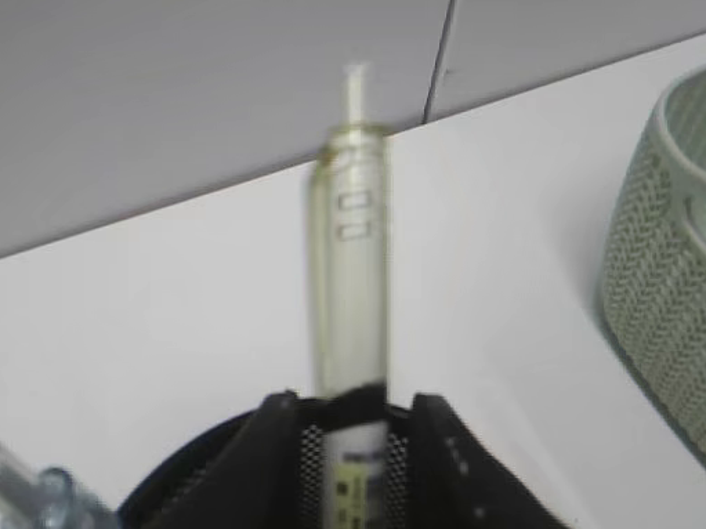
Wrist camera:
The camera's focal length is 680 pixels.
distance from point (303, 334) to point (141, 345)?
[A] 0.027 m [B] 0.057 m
B
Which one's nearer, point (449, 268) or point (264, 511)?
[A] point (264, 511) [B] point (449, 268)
A
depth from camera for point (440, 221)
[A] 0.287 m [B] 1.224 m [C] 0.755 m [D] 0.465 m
A
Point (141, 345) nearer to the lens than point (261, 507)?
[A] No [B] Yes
A
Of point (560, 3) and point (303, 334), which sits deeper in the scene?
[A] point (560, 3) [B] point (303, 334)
A
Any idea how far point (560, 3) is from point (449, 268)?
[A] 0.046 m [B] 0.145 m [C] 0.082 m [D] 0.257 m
B
